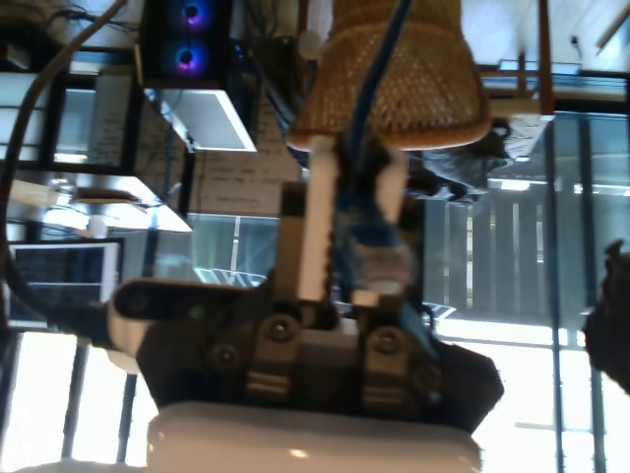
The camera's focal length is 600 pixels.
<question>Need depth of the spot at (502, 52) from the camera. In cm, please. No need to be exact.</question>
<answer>220 cm</answer>
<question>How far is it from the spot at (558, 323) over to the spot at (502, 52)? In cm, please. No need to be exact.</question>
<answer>114 cm</answer>
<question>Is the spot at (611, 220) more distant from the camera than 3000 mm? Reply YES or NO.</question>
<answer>NO</answer>
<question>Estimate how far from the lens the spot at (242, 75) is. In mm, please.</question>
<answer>1988 mm</answer>
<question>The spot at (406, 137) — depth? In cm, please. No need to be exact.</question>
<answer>135 cm</answer>
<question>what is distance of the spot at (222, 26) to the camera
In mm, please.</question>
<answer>1698 mm</answer>
